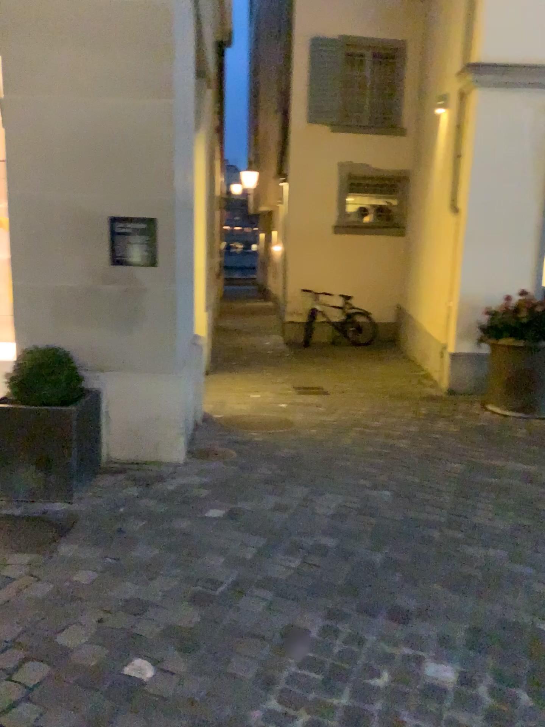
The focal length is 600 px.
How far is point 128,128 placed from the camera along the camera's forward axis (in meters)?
3.41

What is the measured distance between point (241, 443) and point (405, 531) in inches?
63.7

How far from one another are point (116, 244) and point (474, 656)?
2756 mm

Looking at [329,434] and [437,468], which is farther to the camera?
[329,434]

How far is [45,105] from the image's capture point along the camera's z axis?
339 cm

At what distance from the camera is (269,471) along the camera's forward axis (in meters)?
3.76

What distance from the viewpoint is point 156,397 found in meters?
3.69

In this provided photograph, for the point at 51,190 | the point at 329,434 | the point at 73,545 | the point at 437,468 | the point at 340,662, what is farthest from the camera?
the point at 329,434

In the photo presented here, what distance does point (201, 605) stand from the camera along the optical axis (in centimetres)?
225

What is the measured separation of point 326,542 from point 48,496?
4.77 ft

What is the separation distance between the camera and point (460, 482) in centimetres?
372

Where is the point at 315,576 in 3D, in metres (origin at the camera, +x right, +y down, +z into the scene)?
(0.18, 0.93, 2.52)

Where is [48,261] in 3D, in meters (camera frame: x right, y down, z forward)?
(-1.33, -0.56, 3.56)

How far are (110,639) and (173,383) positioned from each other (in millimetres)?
1844

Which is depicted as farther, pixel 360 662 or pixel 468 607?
pixel 468 607

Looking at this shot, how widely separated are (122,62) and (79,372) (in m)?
1.80

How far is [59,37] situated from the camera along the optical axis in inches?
131

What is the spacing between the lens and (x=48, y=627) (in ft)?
6.77

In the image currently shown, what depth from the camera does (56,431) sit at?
10.3ft

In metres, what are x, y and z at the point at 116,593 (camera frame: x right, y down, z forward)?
(-0.59, 0.91, 2.29)

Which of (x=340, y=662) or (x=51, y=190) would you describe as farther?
(x=51, y=190)

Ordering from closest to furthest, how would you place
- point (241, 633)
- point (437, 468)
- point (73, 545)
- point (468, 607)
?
point (241, 633) < point (468, 607) < point (73, 545) < point (437, 468)

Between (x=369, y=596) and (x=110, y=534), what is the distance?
3.98ft
